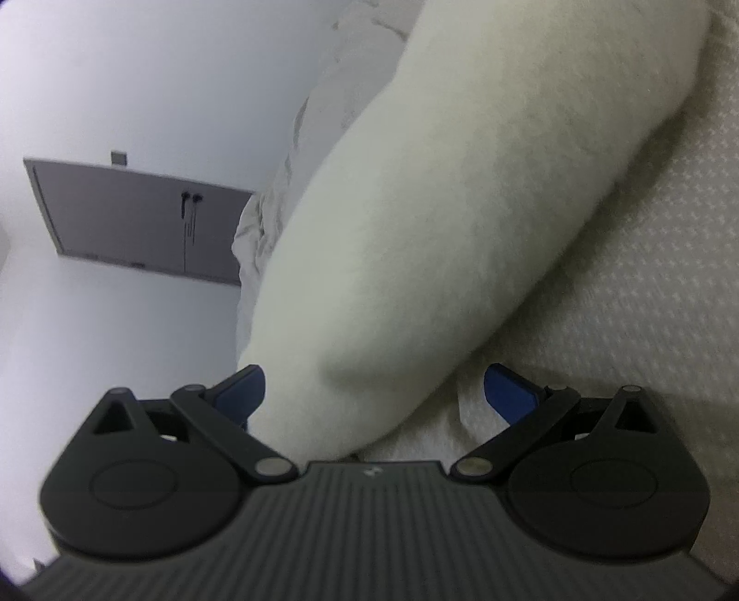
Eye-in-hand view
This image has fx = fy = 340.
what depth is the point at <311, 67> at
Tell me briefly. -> The point at <311, 67> sits about 41.0 inches away.
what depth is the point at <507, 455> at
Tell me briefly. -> The point at <507, 455> sits about 2.3 inches away.
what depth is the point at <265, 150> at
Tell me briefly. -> The point at <265, 150> sits about 53.5 inches away.
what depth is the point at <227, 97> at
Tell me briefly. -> The point at <227, 97> sits about 43.1 inches away.
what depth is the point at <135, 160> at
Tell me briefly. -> The point at <135, 160> sits about 49.0 inches away.
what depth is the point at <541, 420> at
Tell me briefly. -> The point at <541, 420> sits about 2.8 inches away.
